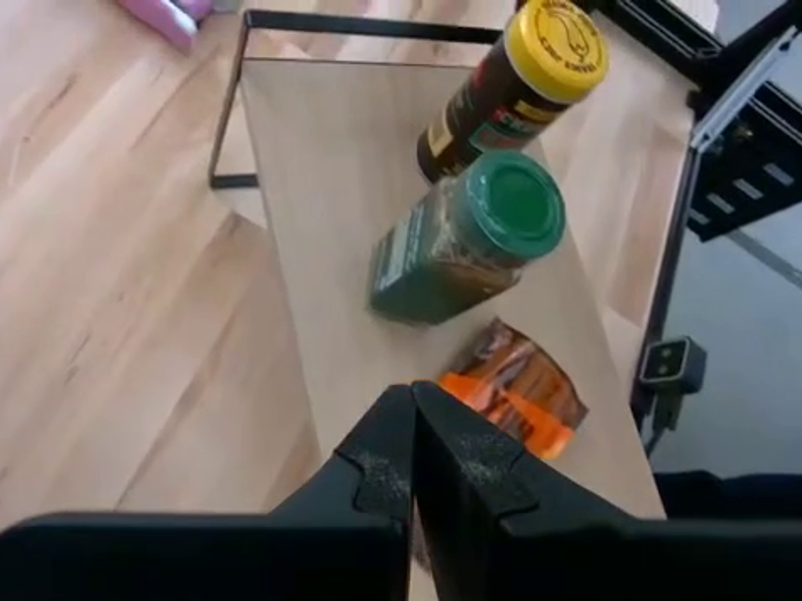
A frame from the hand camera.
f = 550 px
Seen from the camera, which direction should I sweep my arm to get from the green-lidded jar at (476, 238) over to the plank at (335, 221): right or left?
left
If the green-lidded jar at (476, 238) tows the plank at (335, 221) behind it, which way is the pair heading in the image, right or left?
right
